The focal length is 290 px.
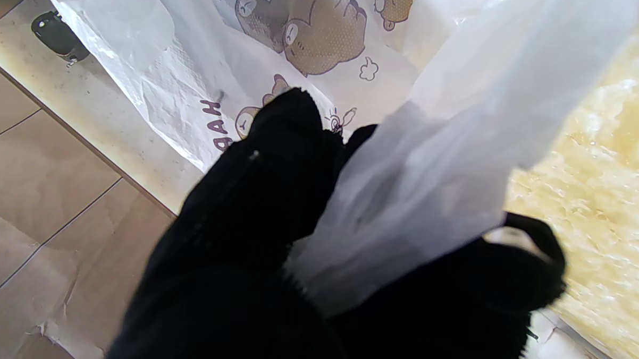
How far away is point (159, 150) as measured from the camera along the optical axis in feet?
1.76

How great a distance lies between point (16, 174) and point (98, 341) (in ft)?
1.05

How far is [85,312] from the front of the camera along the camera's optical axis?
0.42 metres

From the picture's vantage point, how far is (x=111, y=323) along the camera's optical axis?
421mm

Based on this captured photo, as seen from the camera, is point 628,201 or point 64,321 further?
point 64,321

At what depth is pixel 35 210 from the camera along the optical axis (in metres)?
0.46

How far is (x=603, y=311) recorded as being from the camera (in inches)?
16.82

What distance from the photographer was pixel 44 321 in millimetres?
407

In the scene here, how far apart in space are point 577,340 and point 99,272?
0.85 metres

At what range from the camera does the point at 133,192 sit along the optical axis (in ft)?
1.63

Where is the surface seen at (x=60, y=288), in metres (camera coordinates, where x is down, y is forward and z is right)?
(0.165, 0.425, -0.394)

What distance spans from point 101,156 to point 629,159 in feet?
2.32

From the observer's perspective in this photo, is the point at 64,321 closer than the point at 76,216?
Yes

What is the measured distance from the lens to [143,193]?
19.74 inches

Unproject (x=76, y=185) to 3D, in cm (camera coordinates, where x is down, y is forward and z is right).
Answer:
(1.0, 48.7, -42.0)

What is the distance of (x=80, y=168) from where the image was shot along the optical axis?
49.9 cm

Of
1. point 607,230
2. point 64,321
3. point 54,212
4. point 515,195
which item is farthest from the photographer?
point 54,212

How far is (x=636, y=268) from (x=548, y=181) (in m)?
0.15

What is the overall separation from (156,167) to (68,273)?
21.0cm

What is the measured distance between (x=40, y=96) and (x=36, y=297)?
14.74 inches

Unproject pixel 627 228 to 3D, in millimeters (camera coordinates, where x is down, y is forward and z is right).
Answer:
(50, 294, 310)

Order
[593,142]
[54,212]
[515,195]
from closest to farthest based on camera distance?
1. [593,142]
2. [515,195]
3. [54,212]

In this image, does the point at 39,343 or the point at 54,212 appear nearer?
the point at 39,343
